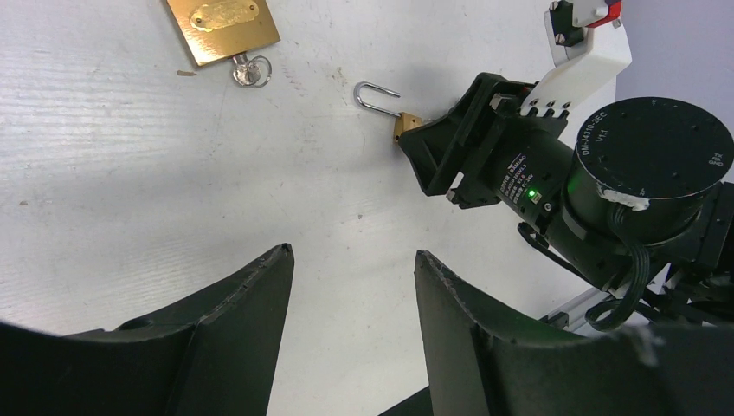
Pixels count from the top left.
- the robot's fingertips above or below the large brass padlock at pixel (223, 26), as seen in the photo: Below
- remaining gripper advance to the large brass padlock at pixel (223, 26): 17.4 centimetres
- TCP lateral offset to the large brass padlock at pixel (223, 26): Left: 9.2 centimetres
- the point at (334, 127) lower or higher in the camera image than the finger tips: Higher
